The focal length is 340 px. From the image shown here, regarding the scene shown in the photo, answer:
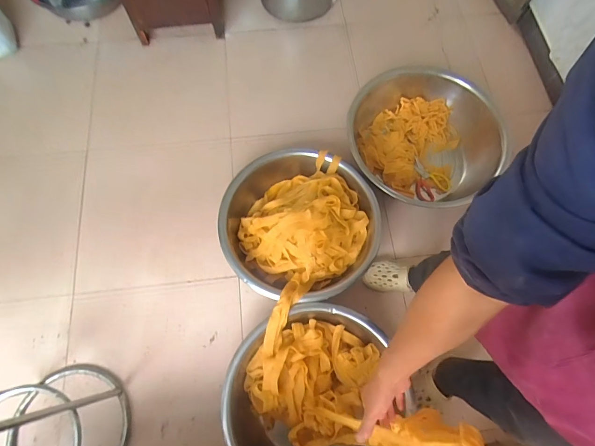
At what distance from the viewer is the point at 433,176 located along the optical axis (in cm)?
141.3

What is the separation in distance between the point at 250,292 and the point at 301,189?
0.411 metres

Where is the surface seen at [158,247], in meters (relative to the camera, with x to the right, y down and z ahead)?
(-0.536, 0.095, 1.317)

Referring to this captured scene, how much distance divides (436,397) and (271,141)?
1.153 meters

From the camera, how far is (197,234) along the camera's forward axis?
4.439 ft

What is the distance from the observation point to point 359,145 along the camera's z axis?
149.6cm

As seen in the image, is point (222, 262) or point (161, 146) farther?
point (161, 146)

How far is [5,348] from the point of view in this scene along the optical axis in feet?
3.706

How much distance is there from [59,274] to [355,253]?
1.093 metres

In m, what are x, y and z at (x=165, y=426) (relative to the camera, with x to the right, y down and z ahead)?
(-0.423, 0.650, 1.093)

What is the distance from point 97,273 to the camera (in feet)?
4.206

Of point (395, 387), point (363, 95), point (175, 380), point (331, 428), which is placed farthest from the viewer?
point (363, 95)

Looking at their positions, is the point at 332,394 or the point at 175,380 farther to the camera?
the point at 175,380

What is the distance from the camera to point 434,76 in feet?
4.737

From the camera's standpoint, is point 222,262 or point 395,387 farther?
point 222,262

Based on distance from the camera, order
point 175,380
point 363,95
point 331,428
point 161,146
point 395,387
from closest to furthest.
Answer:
point 395,387, point 331,428, point 175,380, point 363,95, point 161,146

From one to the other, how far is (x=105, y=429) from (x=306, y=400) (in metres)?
0.628

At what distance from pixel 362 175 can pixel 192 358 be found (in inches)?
34.55

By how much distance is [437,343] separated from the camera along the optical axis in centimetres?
46.5

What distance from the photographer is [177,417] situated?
1.103 metres

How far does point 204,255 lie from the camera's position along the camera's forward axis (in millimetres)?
1302

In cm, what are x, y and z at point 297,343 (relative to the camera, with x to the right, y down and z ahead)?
(-0.1, 37.4, 106.1)

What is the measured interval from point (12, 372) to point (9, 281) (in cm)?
31.2
